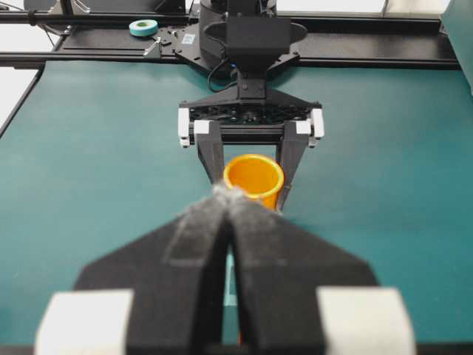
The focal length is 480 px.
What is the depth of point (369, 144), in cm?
44.2
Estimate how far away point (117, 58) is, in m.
0.565
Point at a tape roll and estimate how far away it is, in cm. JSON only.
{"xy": [142, 27], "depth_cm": 60.8}
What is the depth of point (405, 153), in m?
0.432
